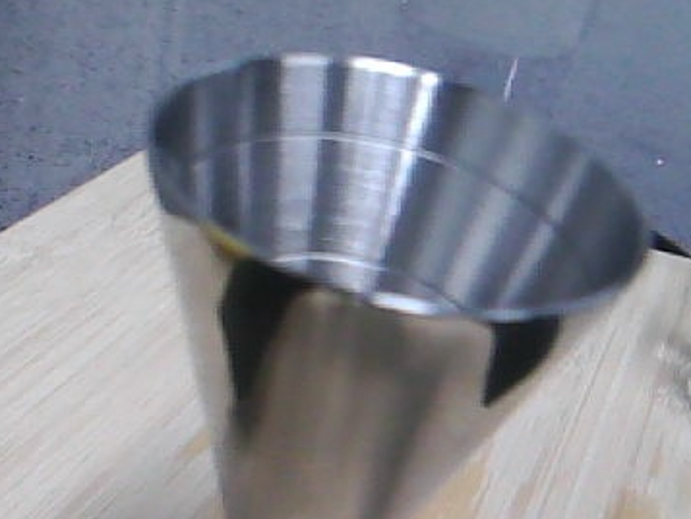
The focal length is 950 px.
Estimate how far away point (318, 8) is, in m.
0.516
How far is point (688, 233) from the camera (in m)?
0.396
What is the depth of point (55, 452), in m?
0.208
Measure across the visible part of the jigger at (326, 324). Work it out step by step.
True size ≈ 3.9 cm
Edge pixels: (153, 179), (473, 447)
Apparent size = √((473 - 153)² + (447 - 179)²) = 417 px
